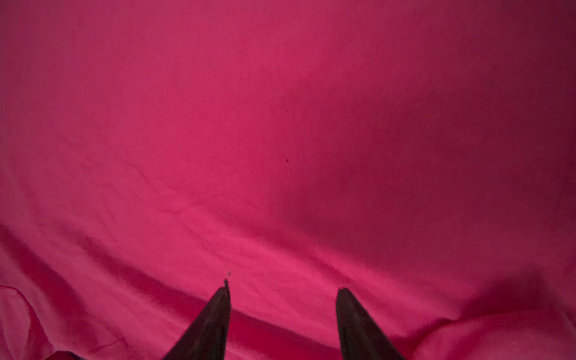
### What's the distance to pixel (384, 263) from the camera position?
About 0.124 m from the camera.

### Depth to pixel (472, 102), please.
Its depth is about 0.106 m.

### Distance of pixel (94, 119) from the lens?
Roughly 0.166 m from the viewpoint.

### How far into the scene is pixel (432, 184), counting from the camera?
It's roughly 0.114 m from the lens.

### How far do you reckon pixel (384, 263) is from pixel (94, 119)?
Somewhere around 0.240 m.

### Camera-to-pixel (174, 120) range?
Pixel (174, 120) sits about 0.148 m away.

